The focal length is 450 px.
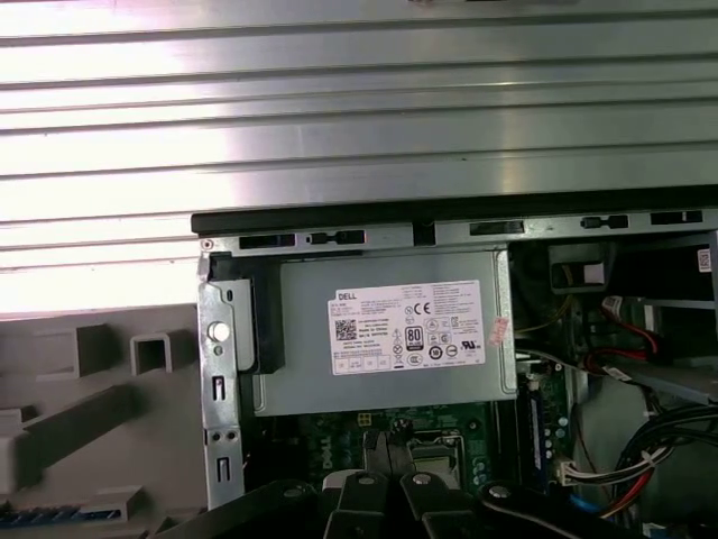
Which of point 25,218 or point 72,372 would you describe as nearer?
point 72,372

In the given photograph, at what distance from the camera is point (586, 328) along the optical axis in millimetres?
369

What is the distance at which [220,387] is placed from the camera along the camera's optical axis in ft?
0.682

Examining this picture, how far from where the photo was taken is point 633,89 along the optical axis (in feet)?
1.290

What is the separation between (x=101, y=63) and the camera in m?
0.382

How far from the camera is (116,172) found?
380mm

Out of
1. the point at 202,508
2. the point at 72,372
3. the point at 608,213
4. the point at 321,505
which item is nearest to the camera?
the point at 321,505

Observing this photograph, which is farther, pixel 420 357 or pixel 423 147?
pixel 423 147

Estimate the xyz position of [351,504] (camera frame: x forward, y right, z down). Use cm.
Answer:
(9.7, -0.2, 5.1)

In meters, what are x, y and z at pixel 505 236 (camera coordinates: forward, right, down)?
(0.217, 0.072, -0.019)

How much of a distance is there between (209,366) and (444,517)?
0.146m

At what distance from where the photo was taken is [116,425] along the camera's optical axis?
0.347 metres

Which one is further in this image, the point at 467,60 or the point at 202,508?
the point at 467,60

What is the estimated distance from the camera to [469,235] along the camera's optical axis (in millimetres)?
216

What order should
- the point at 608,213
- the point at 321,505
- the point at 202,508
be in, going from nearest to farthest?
the point at 321,505, the point at 608,213, the point at 202,508

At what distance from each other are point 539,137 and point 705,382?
234 mm

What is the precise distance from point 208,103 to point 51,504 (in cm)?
36.1

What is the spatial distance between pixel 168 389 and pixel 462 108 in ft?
1.144

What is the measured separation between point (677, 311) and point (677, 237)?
0.334 ft

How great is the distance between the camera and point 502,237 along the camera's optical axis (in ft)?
0.712

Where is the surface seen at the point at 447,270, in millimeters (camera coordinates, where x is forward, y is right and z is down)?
(224, 44, -2)

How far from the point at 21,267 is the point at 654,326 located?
538mm

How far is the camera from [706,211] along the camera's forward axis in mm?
220
